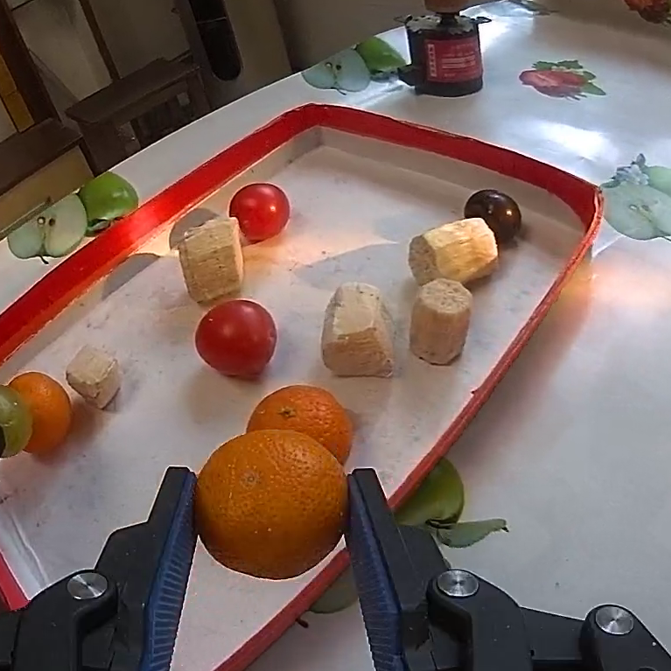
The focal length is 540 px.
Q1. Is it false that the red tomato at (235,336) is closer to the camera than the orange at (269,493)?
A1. Yes

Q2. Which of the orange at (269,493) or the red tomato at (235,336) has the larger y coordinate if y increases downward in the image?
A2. The orange

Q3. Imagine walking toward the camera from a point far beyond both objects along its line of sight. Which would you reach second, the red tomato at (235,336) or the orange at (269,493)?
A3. The orange

